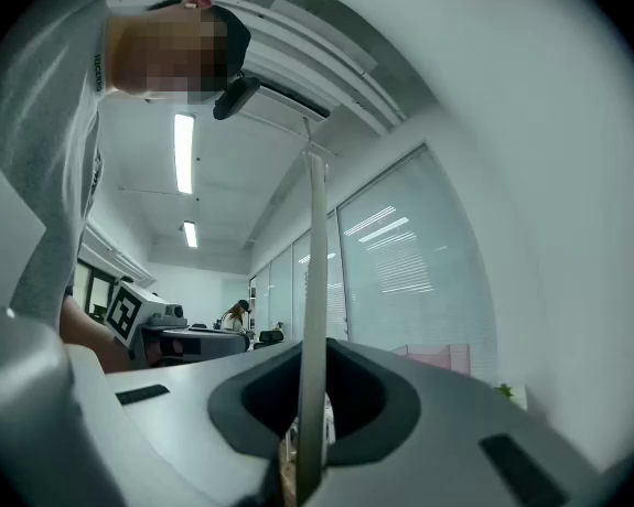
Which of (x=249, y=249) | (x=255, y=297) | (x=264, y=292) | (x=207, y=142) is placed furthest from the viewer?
(x=249, y=249)

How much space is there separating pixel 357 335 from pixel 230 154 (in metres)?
2.745

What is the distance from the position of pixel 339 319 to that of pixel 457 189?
1340 mm

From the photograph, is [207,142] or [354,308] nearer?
[354,308]

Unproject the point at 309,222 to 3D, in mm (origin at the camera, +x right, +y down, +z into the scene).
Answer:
(-102, -419, 2196)

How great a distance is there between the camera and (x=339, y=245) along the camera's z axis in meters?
1.635

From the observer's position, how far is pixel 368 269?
130.6 cm

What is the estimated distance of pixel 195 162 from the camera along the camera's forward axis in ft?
6.798

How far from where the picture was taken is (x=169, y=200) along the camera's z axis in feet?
8.676

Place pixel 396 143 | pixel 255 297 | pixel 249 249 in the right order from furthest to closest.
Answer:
pixel 249 249, pixel 255 297, pixel 396 143

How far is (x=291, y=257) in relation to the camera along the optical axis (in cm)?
252.1

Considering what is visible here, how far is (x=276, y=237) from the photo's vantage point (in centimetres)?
317.9

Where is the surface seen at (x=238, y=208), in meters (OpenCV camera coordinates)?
(-1.643, -0.952, 3.283)

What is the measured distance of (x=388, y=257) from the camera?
1176 millimetres

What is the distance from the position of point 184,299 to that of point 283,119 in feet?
15.239

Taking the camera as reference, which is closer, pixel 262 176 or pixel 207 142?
pixel 207 142

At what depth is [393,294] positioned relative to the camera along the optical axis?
1.089 metres

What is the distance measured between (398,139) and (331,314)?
5.582ft

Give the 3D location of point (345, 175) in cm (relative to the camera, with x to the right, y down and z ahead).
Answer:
(30.9, -84.2, 171.0)

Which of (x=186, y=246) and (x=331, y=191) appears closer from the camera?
(x=331, y=191)

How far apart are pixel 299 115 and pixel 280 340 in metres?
2.866

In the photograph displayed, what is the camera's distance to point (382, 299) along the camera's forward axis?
1.151m

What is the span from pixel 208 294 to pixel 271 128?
422.1cm
